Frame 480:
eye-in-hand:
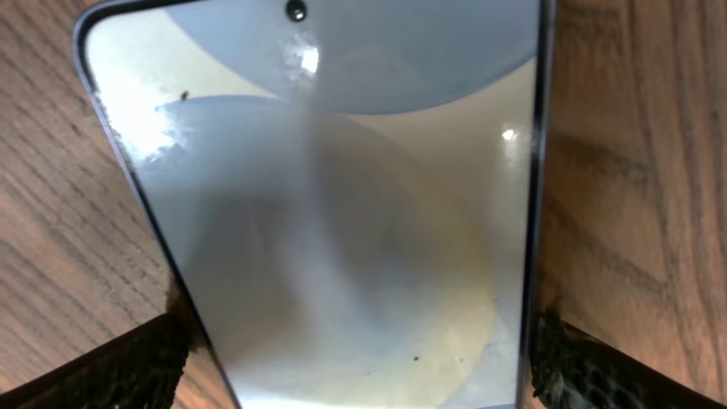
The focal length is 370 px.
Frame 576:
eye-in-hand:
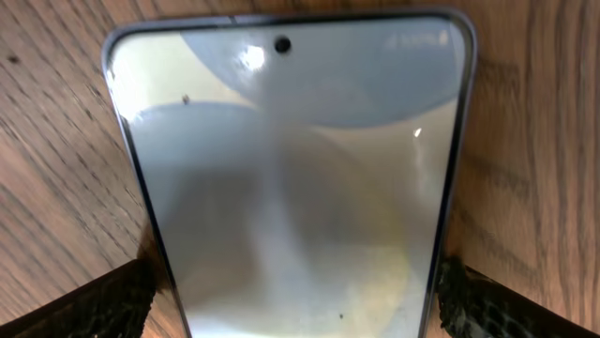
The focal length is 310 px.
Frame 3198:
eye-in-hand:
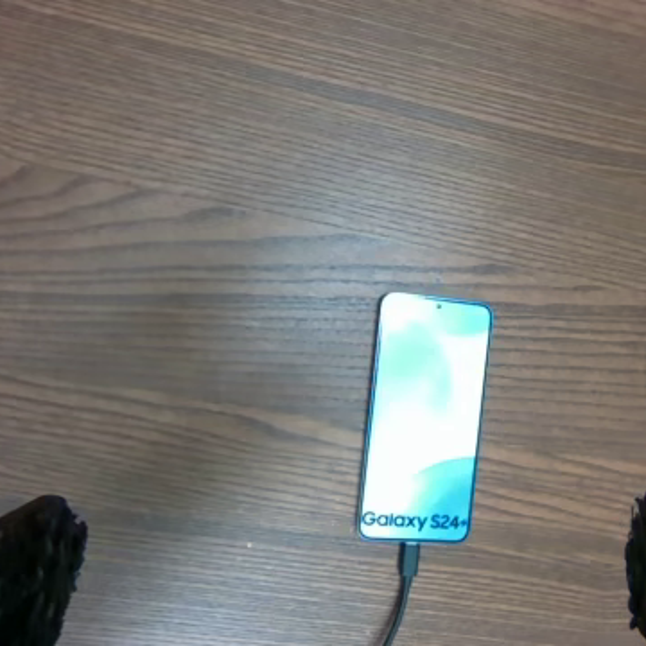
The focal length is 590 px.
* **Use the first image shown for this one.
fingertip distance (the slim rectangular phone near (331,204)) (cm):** 4.3
